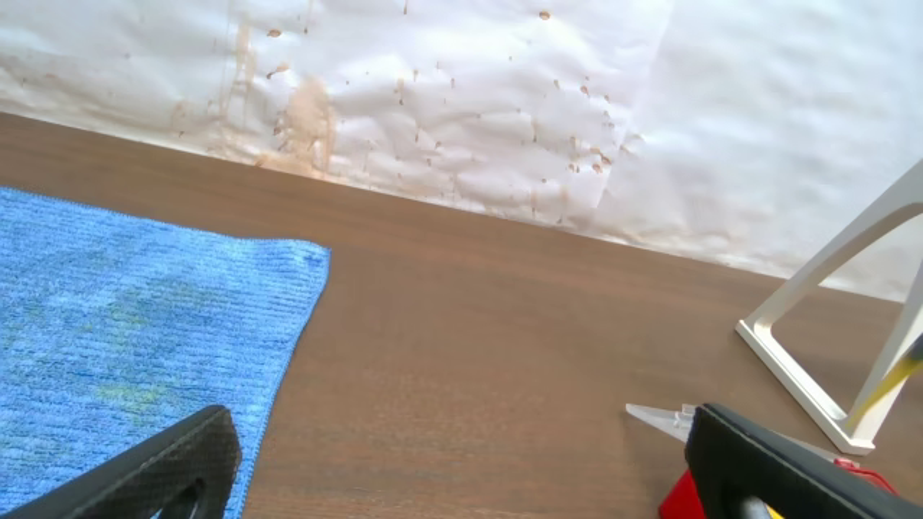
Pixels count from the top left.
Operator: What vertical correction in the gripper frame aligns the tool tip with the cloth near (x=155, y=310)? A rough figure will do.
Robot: down 0.10 metres
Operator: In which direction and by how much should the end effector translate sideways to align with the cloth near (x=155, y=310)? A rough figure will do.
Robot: left 0.22 metres
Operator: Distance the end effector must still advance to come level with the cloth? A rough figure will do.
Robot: approx. 0.19 metres
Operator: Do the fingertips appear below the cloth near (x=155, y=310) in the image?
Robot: yes
